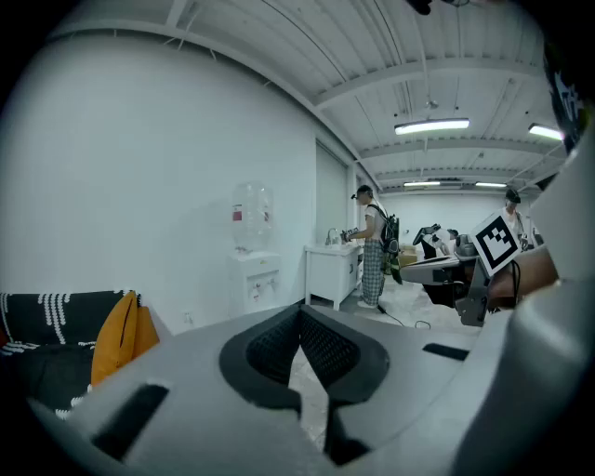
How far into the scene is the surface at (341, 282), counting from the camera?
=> Maybe 151.5cm.
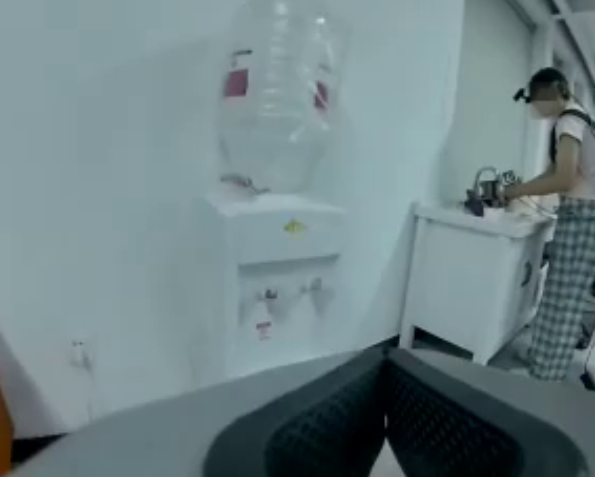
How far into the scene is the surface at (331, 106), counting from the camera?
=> Maybe 71.2cm.
